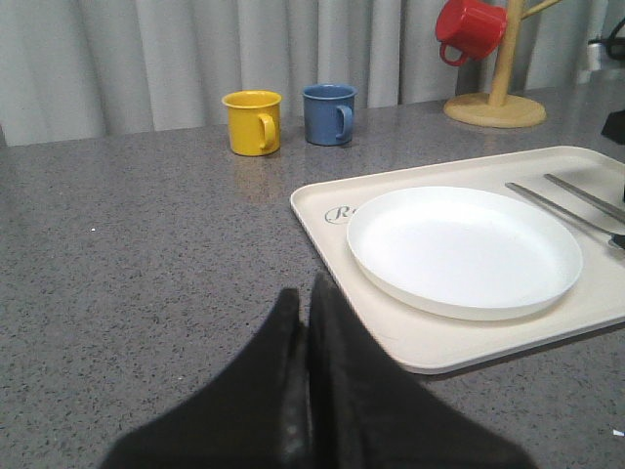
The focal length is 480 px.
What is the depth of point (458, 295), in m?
0.358
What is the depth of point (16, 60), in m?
0.628
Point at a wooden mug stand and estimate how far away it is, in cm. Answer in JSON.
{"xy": [502, 109], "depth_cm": 74.3}
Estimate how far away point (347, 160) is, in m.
0.609
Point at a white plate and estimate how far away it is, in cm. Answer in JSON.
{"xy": [459, 253], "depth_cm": 40.7}
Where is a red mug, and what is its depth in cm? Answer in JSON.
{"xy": [470, 24], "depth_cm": 65.0}
